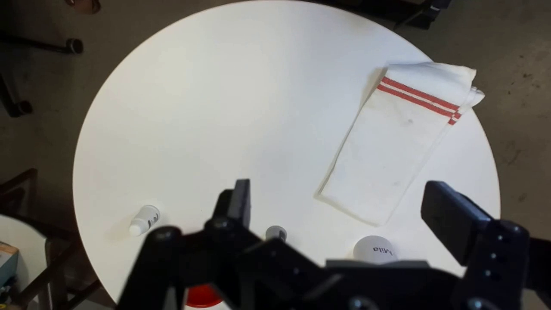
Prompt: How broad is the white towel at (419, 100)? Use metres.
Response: Probably around 0.153 metres.

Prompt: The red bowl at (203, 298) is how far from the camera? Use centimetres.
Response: About 72.1 centimetres.

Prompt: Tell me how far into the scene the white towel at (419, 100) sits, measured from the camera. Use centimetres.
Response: Its depth is about 54.0 centimetres.

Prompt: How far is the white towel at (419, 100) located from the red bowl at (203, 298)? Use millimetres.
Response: About 615 millimetres.

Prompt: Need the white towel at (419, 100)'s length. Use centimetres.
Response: I'd put the white towel at (419, 100) at 32.5 centimetres.

